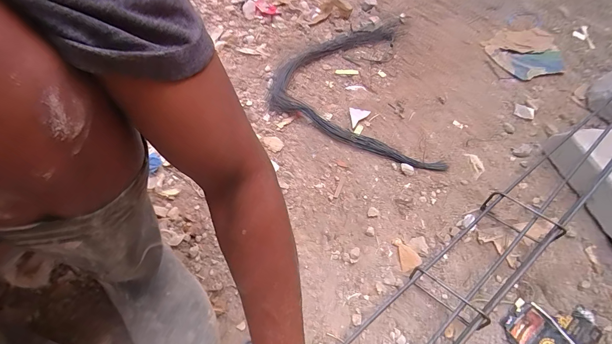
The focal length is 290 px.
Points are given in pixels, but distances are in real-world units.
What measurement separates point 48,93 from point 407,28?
0.81 meters

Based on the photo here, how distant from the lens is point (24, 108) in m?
0.13

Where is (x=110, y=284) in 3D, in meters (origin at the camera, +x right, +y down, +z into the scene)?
(-0.262, 0.151, 0.392)

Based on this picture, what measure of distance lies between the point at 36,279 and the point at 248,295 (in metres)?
0.43

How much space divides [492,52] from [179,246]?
82.6 cm

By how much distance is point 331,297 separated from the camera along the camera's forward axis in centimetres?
50.1

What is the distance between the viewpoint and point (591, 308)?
48.6 centimetres

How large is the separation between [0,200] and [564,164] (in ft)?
2.59

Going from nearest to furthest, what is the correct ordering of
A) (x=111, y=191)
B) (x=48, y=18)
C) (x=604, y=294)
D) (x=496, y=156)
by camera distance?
(x=48, y=18), (x=111, y=191), (x=604, y=294), (x=496, y=156)

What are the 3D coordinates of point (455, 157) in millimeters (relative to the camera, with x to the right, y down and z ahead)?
(317, -32, 622)

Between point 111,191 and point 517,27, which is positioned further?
point 517,27

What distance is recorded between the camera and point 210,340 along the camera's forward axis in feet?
1.39

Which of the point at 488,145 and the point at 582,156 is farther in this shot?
the point at 488,145

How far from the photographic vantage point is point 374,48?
77.2cm

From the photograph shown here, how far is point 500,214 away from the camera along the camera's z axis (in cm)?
55.6

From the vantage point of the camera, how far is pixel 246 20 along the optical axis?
2.733ft

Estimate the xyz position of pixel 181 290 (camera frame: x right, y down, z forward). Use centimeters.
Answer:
(-19.2, 18.2, 45.0)

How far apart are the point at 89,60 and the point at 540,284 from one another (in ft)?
2.18

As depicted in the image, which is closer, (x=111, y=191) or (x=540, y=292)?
(x=111, y=191)

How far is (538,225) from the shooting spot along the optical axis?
1.776 feet

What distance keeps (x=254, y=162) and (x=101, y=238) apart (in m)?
0.14

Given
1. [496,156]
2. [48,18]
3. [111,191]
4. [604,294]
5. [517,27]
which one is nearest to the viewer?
[48,18]

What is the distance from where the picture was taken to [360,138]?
63.8 centimetres
